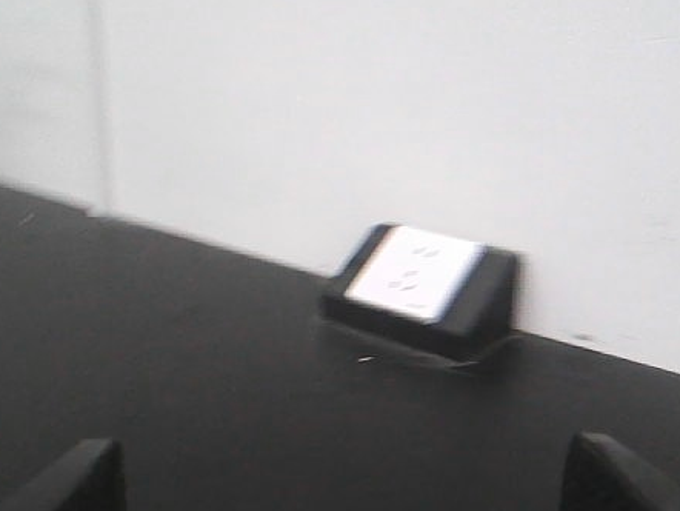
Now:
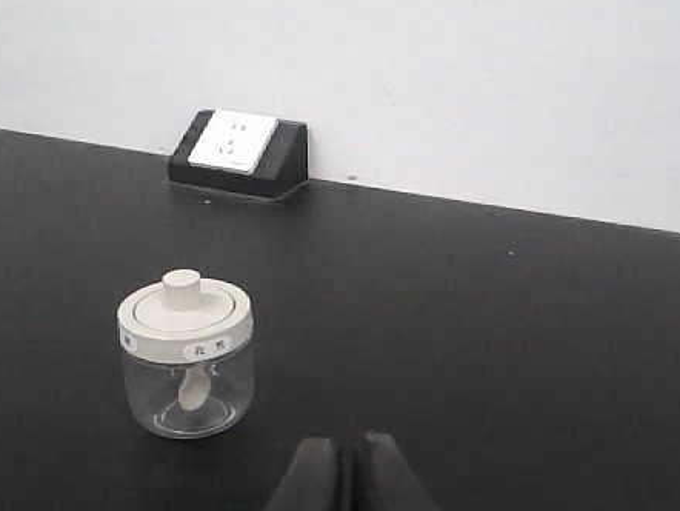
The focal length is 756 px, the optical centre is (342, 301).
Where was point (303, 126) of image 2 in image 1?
[519, 259]
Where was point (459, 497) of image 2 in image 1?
out of view
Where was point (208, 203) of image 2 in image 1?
[366, 362]
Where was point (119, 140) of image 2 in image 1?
[277, 250]
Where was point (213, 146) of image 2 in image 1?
[386, 278]
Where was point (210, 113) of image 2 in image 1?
[391, 228]
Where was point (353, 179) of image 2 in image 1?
[585, 339]
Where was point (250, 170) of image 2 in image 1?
[431, 317]
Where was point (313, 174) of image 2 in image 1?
[523, 325]
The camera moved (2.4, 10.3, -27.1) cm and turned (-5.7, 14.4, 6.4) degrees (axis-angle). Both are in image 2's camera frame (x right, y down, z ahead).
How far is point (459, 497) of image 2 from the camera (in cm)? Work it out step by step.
Match in image 1: out of view, so can't triangulate
Estimated depth ≈ 43.2 cm
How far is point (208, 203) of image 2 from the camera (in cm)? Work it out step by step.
Match in image 1: (366, 362)
Lens distortion: small
With the camera's turn undone = (366, 362) rotated by (5.7, -14.4, -6.4) degrees = (176, 295)
Parallax in y = 295 − 203 = 92 px
Pixels from centre = 295 − 301 = -6 px
Depth = (focal length × move down − pixels from centre × move ahead) ÷ parallax = (756 × 10.3 − (-6) × (-27.1)) ÷ 92 = (7786.8 − 162.6) ÷ 92 = 7624.2 ÷ 92 = 82.9 cm
